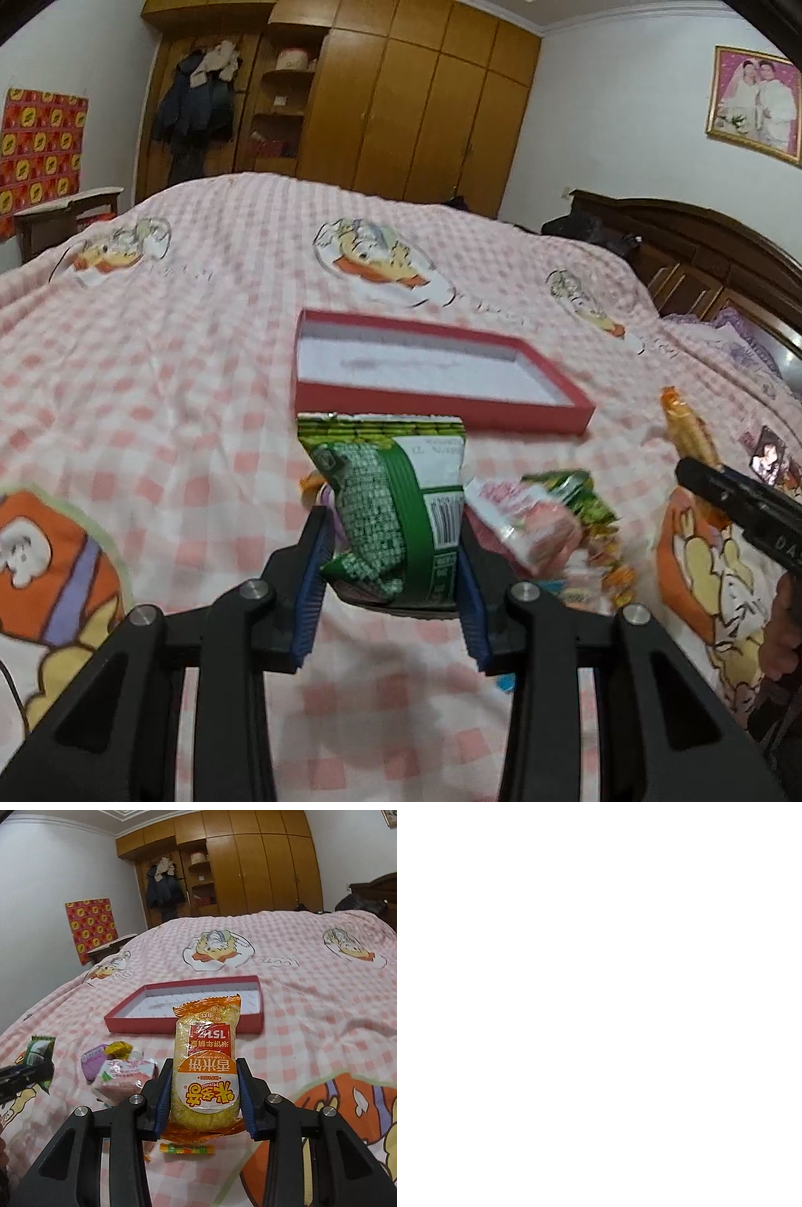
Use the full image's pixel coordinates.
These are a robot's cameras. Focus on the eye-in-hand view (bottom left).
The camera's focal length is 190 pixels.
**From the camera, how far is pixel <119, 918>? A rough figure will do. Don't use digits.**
two hundred forty-nine centimetres

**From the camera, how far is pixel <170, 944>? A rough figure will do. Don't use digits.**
seventy-seven centimetres

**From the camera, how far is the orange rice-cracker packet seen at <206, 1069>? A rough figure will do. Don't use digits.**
ten centimetres

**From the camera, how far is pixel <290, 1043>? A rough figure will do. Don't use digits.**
twenty-two centimetres

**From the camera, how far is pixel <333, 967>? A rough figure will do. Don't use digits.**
forty-three centimetres

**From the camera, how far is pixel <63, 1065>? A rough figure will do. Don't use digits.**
twenty-six centimetres

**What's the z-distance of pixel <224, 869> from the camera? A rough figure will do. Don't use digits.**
two hundred thirteen centimetres

